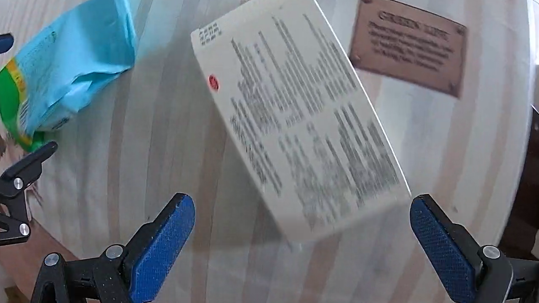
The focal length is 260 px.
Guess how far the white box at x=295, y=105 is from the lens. 13.0 centimetres.
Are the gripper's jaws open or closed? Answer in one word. Open
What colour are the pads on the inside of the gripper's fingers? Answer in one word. Blue
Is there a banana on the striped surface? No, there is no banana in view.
